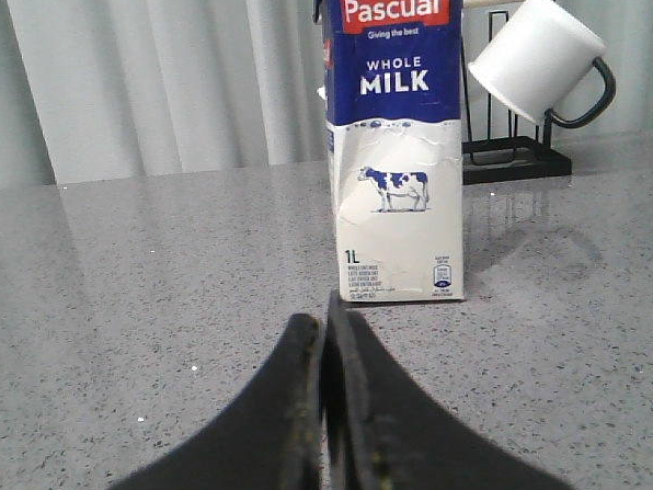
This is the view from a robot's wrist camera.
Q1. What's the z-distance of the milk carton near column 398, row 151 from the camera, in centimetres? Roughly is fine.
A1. 30 cm

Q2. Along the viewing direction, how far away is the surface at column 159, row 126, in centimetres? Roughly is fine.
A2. 70 cm

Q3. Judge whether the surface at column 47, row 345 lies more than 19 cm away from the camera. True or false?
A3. True

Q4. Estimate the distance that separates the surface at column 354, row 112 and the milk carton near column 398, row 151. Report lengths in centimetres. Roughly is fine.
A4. 3 cm

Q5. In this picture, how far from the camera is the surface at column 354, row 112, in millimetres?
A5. 291 mm

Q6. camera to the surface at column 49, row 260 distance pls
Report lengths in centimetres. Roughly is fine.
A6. 47 cm

